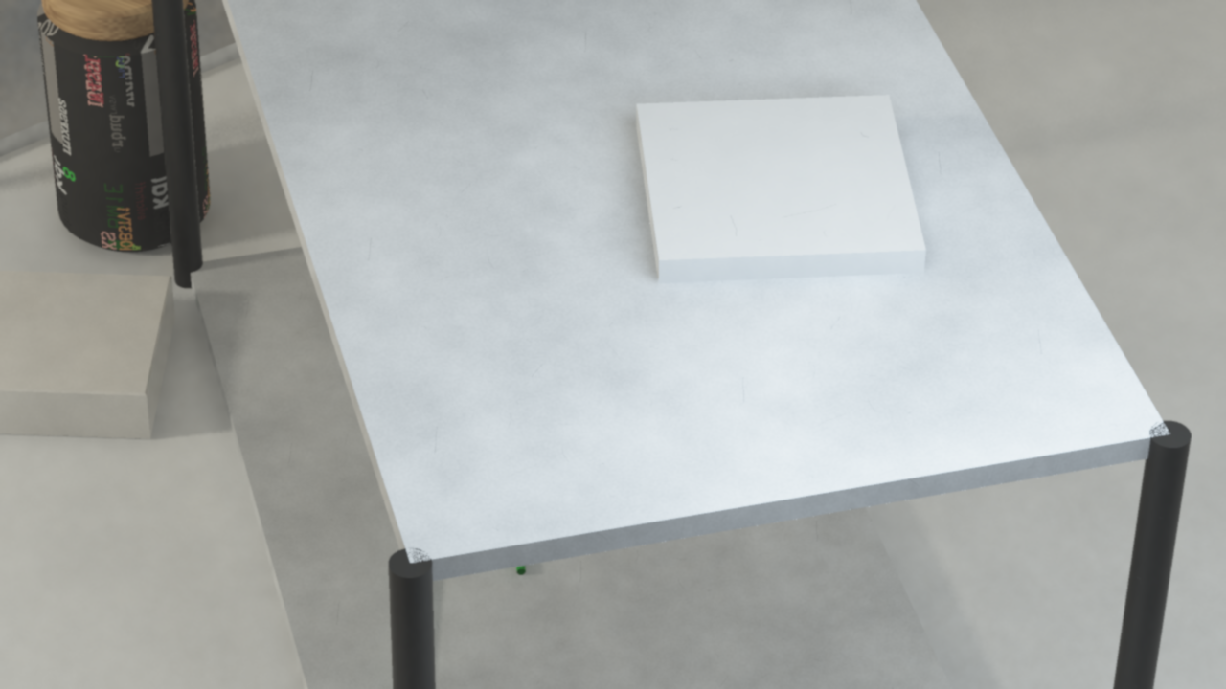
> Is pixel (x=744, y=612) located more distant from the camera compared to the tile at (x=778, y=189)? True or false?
true
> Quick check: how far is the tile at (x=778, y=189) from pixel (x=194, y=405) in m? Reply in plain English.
A string stretched from the tile at (x=778, y=189) to pixel (x=194, y=405) would measure 0.41 metres.
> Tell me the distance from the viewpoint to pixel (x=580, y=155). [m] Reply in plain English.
Pixel (x=580, y=155) has a depth from the camera of 1.22 metres.
